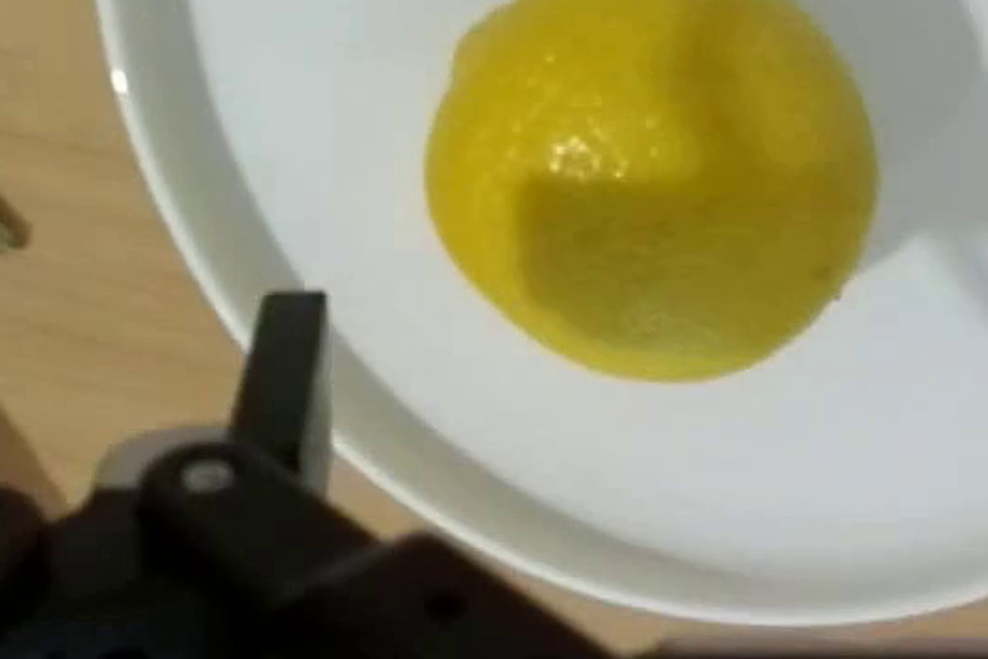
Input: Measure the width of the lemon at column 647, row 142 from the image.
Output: 6.8 centimetres.
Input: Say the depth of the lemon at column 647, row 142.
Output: 19.7 centimetres.
